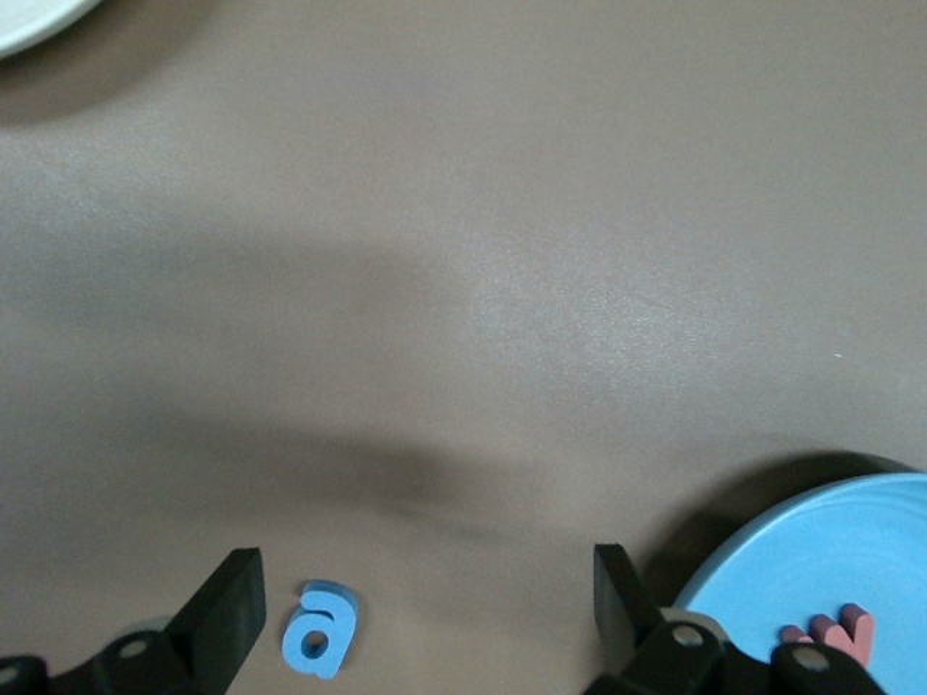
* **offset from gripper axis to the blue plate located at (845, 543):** Right by 17 cm / down by 3 cm.
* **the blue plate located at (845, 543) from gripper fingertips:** 18 cm.
